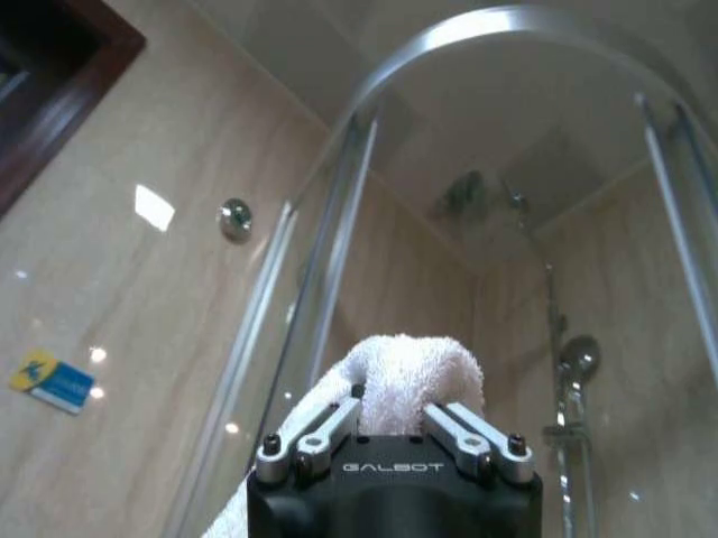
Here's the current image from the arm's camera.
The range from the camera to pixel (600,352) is 102 centimeters.
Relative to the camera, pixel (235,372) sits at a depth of 90 centimeters.
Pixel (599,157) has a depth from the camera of 117 centimeters.
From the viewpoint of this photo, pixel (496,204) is 136 centimeters away.
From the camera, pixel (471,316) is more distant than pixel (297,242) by 44 centimeters.
